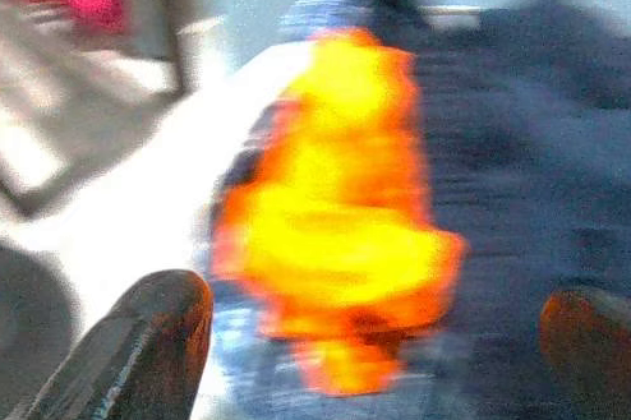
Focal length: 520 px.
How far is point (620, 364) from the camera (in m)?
0.08
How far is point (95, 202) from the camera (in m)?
0.88
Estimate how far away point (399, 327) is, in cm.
19.0
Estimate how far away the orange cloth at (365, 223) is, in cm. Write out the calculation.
True size ≈ 9.3 cm
Edges: (256, 164), (458, 274)
Size in the image = sqrt((458 - 256)^2 + (274 - 164)^2) = 230 px
Depth = focal length * true size / size in the image = 520 * 9.3 / 230 = 21.0 cm
